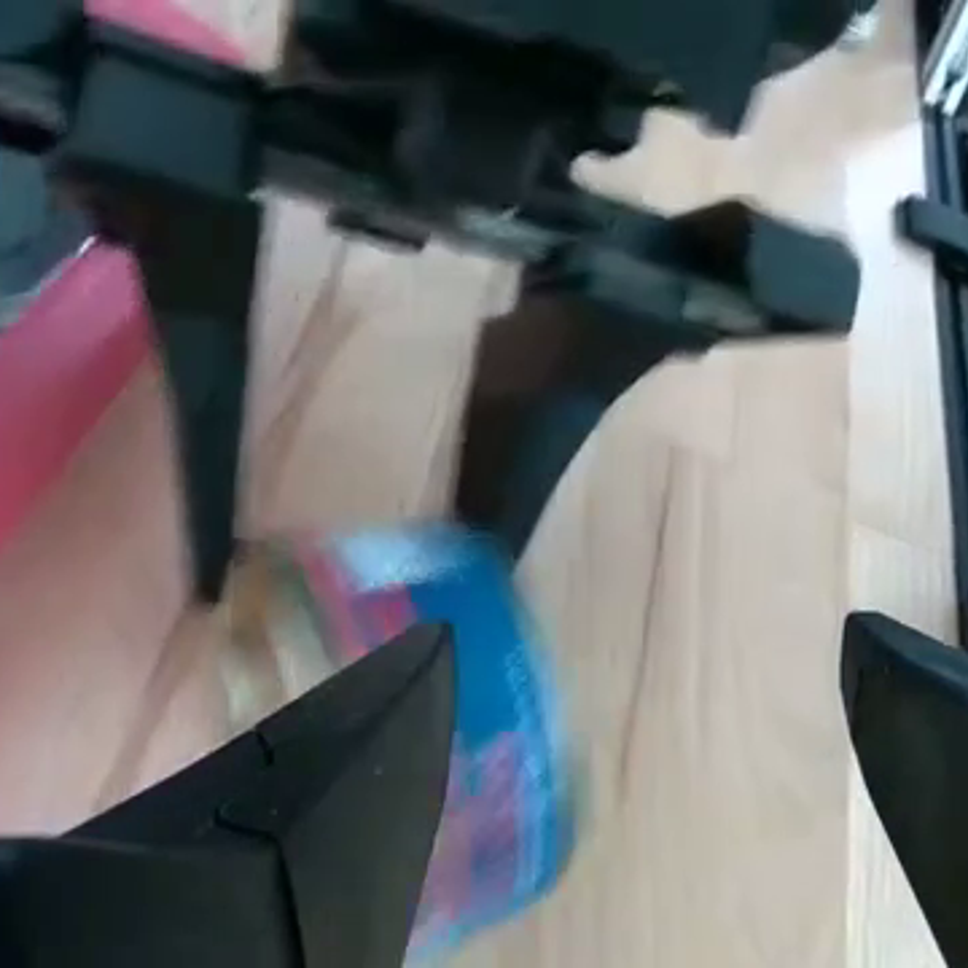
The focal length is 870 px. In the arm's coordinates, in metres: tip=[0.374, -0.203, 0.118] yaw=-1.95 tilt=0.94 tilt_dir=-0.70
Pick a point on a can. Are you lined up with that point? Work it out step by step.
Can: pixel (477, 713)
Spot straight below the gripper: (518, 731)
Error right in the picture ≈ -0.007 m
Error up in the picture ≈ 0.002 m
Picture right, in the arm's axes = (cos(yaw), sin(yaw)) = (cos(-1.95), sin(-1.95)) = (-0.370, -0.929)
Picture up, in the arm's axes = (-sin(yaw), cos(yaw)) = (0.929, -0.370)
Move = error right × picture right + error up × picture up = -0.007 × (-0.370, -0.929) + 0.002 × (0.929, -0.370) = (0.004, 0.006) m
New position = tip + move = (0.374, -0.203) + (0.004, 0.006) = (0.378, -0.197) m
Distance to move = √(0.004² + 0.006²) = 0.007 m
Lined up (within 0.02 m)? 0.007 < 0.02, so yes
